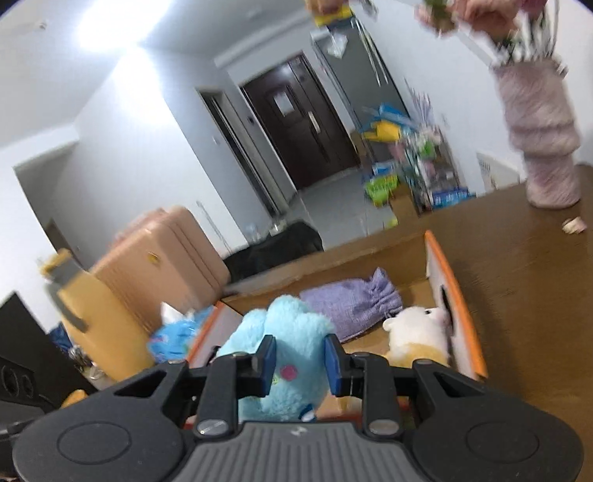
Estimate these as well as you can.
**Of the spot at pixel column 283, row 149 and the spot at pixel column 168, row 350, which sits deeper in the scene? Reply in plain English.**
The spot at pixel column 283, row 149 is deeper.

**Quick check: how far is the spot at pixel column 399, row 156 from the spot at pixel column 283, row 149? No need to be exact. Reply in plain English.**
Close to 266 centimetres.

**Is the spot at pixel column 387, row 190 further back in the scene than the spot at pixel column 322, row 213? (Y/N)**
N

